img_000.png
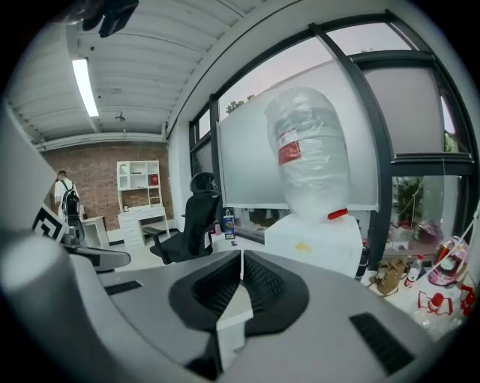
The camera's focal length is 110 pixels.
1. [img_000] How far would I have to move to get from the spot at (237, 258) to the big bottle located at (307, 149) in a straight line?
I get 0.323 meters.
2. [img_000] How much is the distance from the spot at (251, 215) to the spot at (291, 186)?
1.107 meters or so.
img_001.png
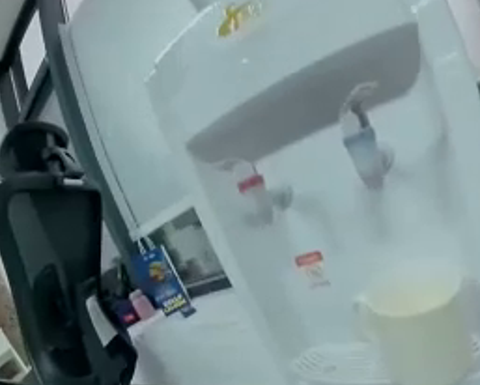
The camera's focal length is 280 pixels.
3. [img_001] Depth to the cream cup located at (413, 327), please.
Approximately 0.156 meters.
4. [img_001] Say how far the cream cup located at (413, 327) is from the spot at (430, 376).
Close to 0.053 meters.
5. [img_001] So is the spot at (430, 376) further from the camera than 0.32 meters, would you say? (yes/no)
No
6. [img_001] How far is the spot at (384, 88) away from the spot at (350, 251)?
It comes to 0.157 meters.
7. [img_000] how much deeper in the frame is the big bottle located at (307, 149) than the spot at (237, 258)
Approximately 0.185 meters.
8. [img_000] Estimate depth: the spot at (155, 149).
It's 2.424 meters away.
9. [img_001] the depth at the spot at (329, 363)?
It's 0.272 meters away.
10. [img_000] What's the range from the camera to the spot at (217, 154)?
Depth: 1.561 meters.
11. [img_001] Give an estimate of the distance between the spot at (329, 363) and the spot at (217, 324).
Around 0.602 meters.
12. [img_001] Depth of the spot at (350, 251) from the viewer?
It's about 0.267 meters away.
